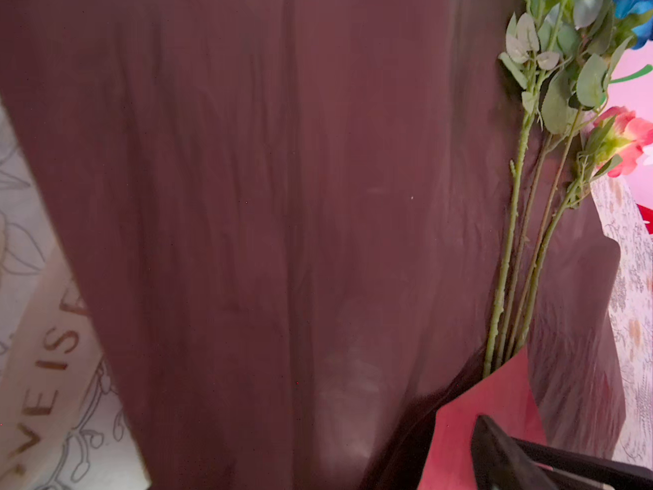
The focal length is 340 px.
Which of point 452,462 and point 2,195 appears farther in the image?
point 452,462

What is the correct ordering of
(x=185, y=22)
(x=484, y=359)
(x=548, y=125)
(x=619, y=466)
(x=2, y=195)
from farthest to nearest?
(x=548, y=125)
(x=484, y=359)
(x=619, y=466)
(x=185, y=22)
(x=2, y=195)

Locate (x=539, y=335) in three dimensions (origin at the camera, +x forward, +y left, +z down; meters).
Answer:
(0.301, -0.202, 0.080)

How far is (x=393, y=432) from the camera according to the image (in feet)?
0.61

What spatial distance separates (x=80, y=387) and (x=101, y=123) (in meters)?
0.08

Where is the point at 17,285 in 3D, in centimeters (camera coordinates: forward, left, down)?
(10.6, 9.0, 1.1)

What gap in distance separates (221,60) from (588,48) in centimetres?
35.5

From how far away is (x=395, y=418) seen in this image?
189 millimetres

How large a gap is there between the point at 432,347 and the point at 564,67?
30.2 cm

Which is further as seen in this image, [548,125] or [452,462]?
[548,125]

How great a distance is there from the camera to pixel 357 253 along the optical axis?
17.8 centimetres

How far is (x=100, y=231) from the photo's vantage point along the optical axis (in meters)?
0.12

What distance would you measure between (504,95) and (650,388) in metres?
0.62

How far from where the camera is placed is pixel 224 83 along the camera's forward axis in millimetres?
142

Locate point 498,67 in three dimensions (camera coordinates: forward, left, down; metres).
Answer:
(0.286, -0.154, -0.148)

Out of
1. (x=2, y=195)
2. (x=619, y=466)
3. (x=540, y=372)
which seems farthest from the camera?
(x=540, y=372)

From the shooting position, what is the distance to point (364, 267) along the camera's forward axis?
18.0 centimetres

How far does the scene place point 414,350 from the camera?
0.655 ft

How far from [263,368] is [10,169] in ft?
0.34

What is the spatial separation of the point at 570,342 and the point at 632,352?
0.28 meters

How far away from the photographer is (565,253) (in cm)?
35.3

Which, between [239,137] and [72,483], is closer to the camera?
[72,483]

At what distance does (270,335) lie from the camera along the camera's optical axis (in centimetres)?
14.9
